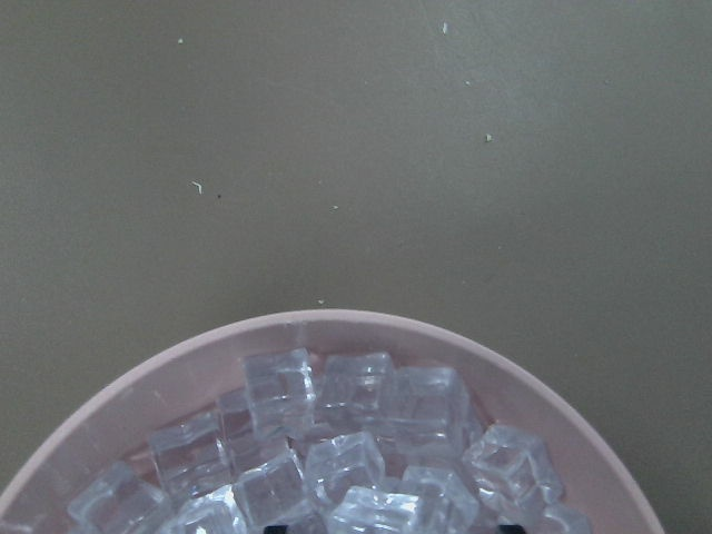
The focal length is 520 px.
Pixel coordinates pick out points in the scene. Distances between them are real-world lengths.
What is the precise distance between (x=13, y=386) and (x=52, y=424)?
2.5 centimetres

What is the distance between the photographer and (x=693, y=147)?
0.947ft

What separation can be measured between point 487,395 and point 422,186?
12.8 cm

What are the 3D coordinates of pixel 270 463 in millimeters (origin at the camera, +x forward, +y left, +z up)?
(181, 30, -68)

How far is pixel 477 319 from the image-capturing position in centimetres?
25.5

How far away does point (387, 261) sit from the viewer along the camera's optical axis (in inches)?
10.19

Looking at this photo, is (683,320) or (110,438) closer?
(110,438)

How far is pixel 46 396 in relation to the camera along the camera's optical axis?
23.1 cm

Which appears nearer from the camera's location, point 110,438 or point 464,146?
point 110,438

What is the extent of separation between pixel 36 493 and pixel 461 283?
191mm

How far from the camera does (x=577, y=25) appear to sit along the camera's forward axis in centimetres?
30.3

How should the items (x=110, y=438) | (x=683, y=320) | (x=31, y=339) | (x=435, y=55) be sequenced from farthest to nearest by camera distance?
1. (x=435, y=55)
2. (x=683, y=320)
3. (x=31, y=339)
4. (x=110, y=438)

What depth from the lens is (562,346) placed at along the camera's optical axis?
255mm

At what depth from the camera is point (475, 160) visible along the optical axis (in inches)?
10.87

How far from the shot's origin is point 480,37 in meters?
0.296

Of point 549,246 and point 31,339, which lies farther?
point 549,246

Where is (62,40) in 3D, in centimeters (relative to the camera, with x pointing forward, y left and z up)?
(27.6, 15.7, 12.3)

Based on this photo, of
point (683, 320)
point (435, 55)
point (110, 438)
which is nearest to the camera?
point (110, 438)

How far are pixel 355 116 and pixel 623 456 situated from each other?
0.215 meters

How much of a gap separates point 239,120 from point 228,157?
2.2cm

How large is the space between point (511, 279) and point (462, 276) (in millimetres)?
25

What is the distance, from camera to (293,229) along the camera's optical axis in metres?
0.259

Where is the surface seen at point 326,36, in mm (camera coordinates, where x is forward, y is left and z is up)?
(288, 17, 130)
